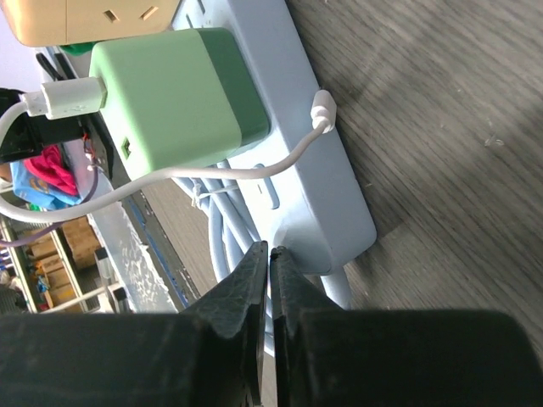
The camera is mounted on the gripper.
(1) How far away from the viewer does the point at (224,170) sit, in metres?
Solution: Around 0.110 m.
(2) Tell me the distance from the viewpoint to the point at (51,32). (Unit: metres)
Solution: About 0.128 m from the camera.
(3) farther from camera: the point at (92,276) than the point at (361,98)? (Y/N)
Solution: Y
(4) The point at (135,55) vs the point at (299,52), which is nearer the lens?
Solution: The point at (135,55) is the nearer one.
